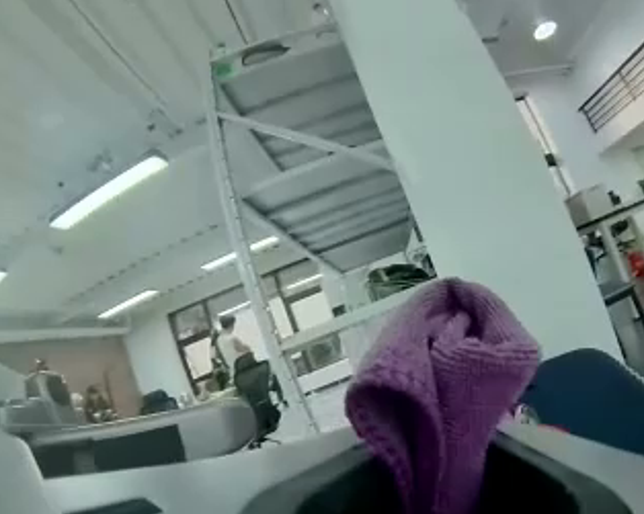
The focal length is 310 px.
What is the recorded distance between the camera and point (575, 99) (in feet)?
15.99

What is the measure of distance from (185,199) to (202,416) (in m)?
3.79

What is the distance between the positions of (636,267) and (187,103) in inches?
166.83

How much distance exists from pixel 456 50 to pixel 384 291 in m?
1.43

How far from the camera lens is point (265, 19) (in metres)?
1.73

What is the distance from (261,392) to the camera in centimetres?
296.5

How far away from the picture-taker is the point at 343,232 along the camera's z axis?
5.115ft

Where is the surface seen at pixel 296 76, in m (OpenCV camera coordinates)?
(-0.122, -0.618, 1.042)

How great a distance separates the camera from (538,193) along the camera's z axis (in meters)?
0.46

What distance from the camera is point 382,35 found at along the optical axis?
58.9 cm

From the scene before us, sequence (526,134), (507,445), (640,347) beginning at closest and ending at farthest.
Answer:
(507,445), (526,134), (640,347)

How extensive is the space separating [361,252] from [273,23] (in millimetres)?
1582

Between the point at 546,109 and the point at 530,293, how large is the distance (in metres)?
7.06

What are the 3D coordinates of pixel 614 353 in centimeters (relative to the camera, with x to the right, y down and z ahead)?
(51.3, 18.6, 37.6)

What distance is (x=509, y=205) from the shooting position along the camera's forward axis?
0.47m

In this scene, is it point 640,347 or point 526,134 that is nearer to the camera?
point 526,134

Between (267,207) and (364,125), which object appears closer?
(267,207)

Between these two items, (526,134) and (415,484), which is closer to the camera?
(415,484)

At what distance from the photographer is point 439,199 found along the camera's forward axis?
0.52 metres

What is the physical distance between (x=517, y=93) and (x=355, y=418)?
7.48 meters

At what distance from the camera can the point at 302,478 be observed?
0.223 ft

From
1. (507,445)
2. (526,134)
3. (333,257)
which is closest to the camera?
(507,445)

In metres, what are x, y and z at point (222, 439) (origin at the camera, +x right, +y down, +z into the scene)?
(-0.048, 0.078, 0.133)
